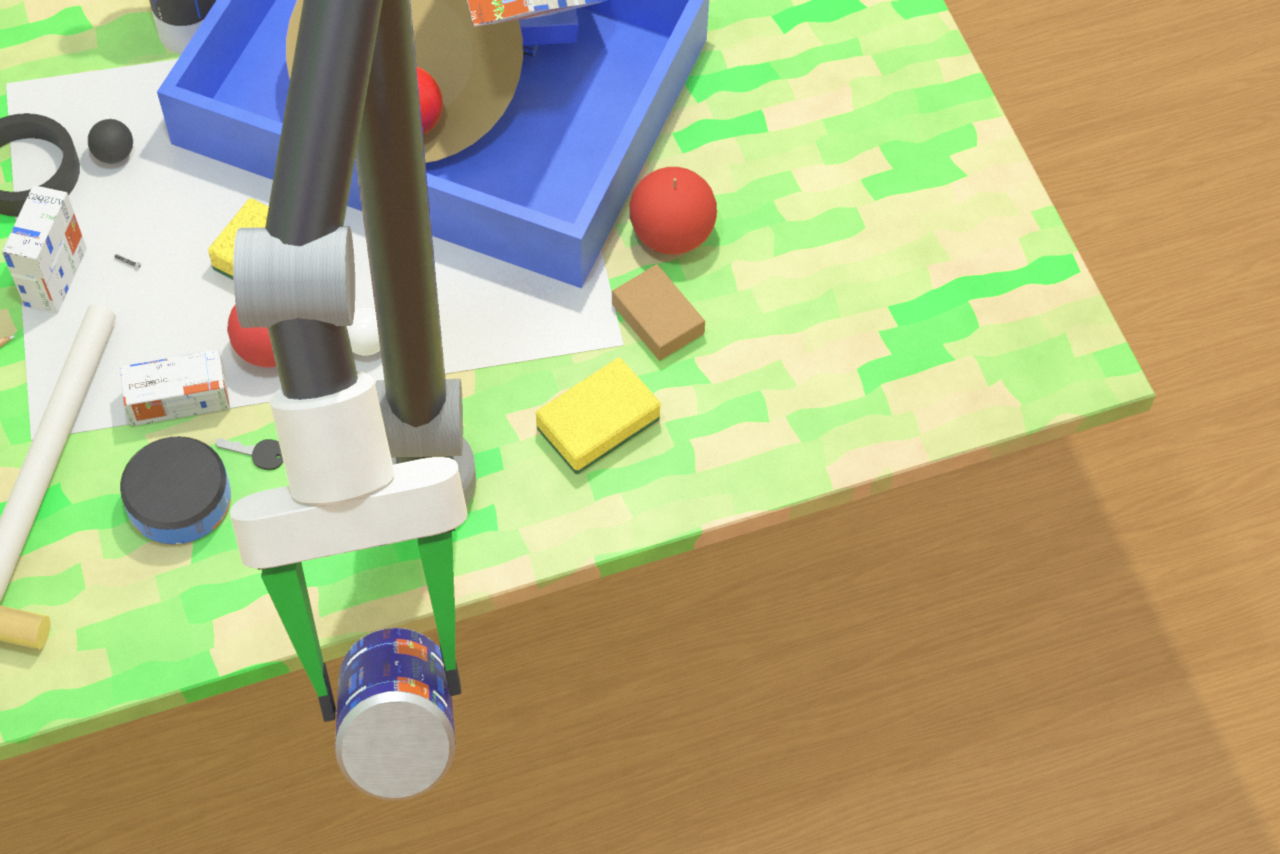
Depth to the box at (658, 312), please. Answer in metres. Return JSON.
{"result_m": 1.83}
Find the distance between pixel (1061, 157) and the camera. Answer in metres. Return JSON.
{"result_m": 2.80}
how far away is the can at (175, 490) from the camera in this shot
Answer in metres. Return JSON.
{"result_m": 1.73}
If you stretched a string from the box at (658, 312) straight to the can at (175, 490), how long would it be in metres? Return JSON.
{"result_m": 0.43}
